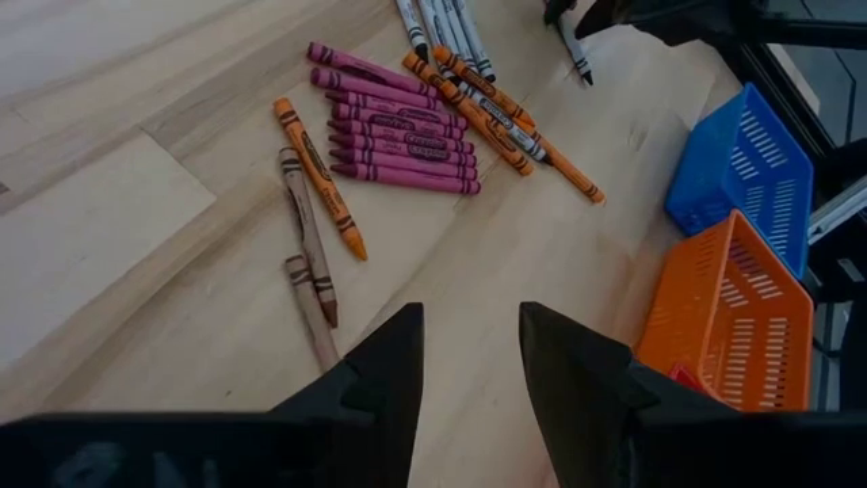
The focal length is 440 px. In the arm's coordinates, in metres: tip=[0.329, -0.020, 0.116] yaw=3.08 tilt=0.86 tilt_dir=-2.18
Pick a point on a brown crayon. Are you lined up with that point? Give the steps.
Brown crayon: at (295, 263)
Spot straight below the gripper: (325, 365)
Gap right in the picture ≈ -0.020 m
Gap up in the picture ≈ 0.045 m
Picture right, in the arm's axes = (cos(yaw), sin(yaw)) = (cos(3.08), sin(3.08)) = (-0.998, 0.062)
Picture up, in the arm's axes = (-sin(yaw), cos(yaw)) = (-0.062, -0.998)
Move = gap right × picture right + gap up × picture up = -0.020 × (-0.998, 0.062) + 0.045 × (-0.062, -0.998) = (0.017, -0.046) m
New position = tip + move = (0.329, -0.020) + (0.017, -0.046) = (0.346, -0.066) m
Length of the move = √(0.017² + (-0.046)²) = 0.049 m
Lined up (within 0.02 m)? 0.049 ≥ 0.02, so no
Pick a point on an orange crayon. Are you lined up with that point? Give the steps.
Orange crayon: at (492, 129)
Spot straight below the gripper: (325, 365)
Gap right in the picture ≈ 0.092 m
Gap up in the picture ≈ 0.152 m
Picture right, in the arm's axes = (cos(yaw), sin(yaw)) = (cos(3.08), sin(3.08)) = (-0.998, 0.062)
Picture up, in the arm's axes = (-sin(yaw), cos(yaw)) = (-0.062, -0.998)
Move = gap right × picture right + gap up × picture up = 0.092 × (-0.998, 0.062) + 0.152 × (-0.062, -0.998) = (-0.101, -0.146) m
New position = tip + move = (0.329, -0.020) + (-0.101, -0.146) = (0.228, -0.166) m
Length of the move = √((-0.101)² + (-0.146)²) = 0.178 m
Lined up (within 0.02 m)? 0.178 ≥ 0.02, so no
